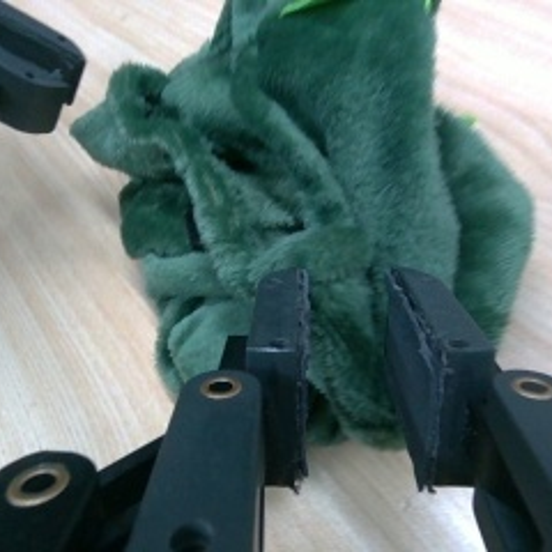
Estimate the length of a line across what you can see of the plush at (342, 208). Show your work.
Real size ≈ 11.7 cm
Edges: (152, 298), (482, 143)
Apparent size = √((482 − 152)² + (298 − 143)²) = 365 px
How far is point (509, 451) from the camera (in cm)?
6.1
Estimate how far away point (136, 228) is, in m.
0.173
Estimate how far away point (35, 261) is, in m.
0.223
